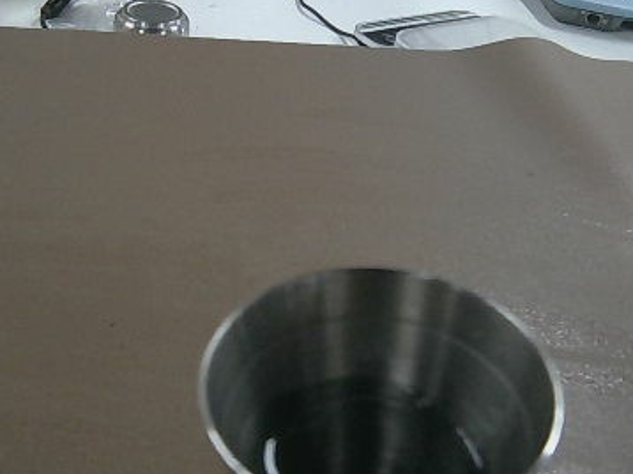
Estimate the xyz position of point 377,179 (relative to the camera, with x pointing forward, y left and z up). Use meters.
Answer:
(0.383, -0.028, 0.027)

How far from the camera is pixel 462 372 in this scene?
16.4 centimetres

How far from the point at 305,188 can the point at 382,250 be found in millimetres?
50

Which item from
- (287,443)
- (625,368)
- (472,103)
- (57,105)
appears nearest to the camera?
(287,443)

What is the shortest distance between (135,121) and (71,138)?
34mm

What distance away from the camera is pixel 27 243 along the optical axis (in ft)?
1.029

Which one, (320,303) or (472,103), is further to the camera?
(472,103)

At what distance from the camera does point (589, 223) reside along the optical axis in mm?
379

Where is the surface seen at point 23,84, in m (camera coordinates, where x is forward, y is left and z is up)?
(0.405, 0.147, 0.077)

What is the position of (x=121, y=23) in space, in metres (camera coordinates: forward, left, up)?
(0.609, 0.148, 0.161)

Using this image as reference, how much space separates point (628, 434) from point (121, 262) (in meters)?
0.190

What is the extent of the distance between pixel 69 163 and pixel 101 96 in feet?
0.203

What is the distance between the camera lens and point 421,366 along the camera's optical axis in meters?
0.168

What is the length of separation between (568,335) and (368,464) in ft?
0.571

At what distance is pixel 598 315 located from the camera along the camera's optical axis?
330 millimetres

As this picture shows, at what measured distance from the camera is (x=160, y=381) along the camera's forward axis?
0.890ft

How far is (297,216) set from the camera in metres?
0.351

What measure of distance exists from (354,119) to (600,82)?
0.573ft

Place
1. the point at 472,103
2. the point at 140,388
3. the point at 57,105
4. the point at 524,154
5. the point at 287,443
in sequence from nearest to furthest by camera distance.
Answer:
the point at 287,443, the point at 140,388, the point at 57,105, the point at 524,154, the point at 472,103

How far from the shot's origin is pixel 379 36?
28.05 inches

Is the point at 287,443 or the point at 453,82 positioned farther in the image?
the point at 453,82

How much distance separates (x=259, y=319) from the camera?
159 millimetres

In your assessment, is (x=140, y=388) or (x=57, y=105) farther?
(x=57, y=105)
